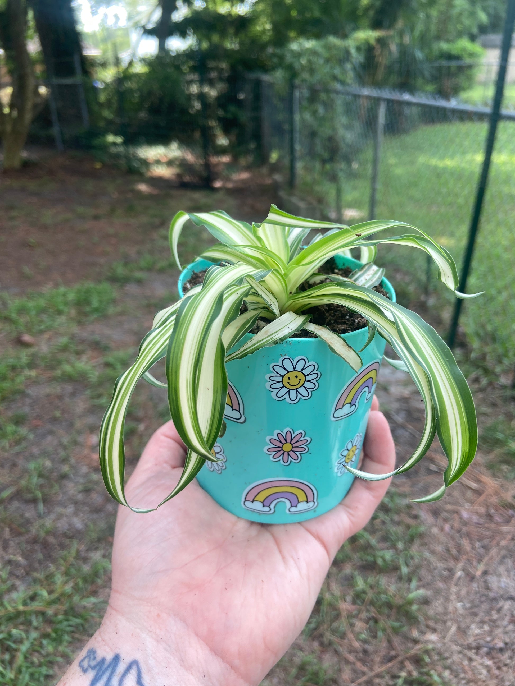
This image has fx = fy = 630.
1. need width of the teal ceramic pot
Give it in inches.
about 4.3 inches
2. Let me know the length of the pot rim. Give it in inches.
about 4.4 inches
3. Estimate the camera's range to the green and white striped leaf at (419, 367). Give it in inches.
about 9.5 inches
